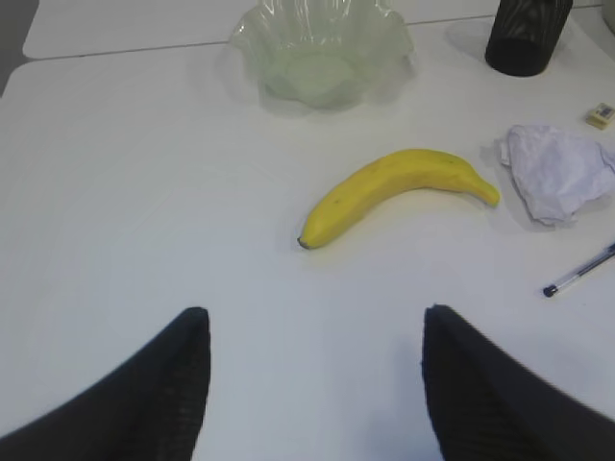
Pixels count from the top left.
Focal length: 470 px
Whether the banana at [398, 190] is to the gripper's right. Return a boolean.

true

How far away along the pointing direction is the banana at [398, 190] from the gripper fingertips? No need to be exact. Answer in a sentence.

Counting only the direction the gripper points, the banana at [398, 190] is ahead of the jaw tips by 14 inches.

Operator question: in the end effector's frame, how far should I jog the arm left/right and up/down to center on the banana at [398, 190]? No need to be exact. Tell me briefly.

Move 3 inches right and 3 inches down.

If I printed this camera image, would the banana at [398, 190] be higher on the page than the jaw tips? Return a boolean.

True.

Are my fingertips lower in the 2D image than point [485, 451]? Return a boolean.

False.

